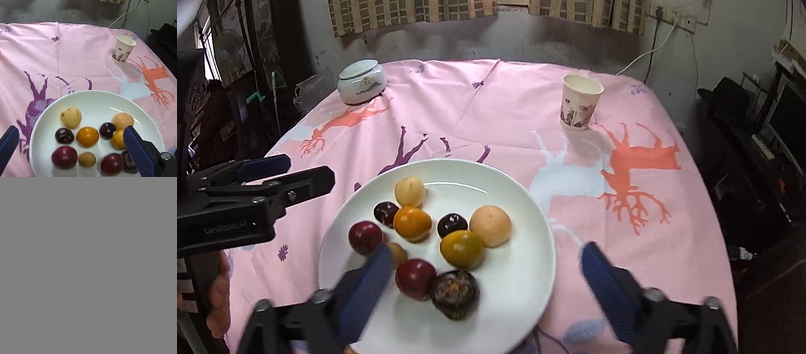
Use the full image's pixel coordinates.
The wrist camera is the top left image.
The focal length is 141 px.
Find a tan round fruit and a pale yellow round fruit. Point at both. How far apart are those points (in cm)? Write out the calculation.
Tan round fruit: pixel (122, 120), depth: about 25.8 cm
Pale yellow round fruit: pixel (70, 118), depth: about 24.5 cm
Gap in the image plane: about 10.3 cm
Depth gap = 25.8 - 24.5 = 1.3 cm
Straight-line distance = sqrt(gap in the image plane^2 + depth gap^2) = sqrt(10.3^2 + 1.3^2) = 10.4 cm
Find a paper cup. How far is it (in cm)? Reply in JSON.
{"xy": [122, 51], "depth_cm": 41.9}
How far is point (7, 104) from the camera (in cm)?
27.9
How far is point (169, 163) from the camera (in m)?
0.059
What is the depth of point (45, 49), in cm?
45.1
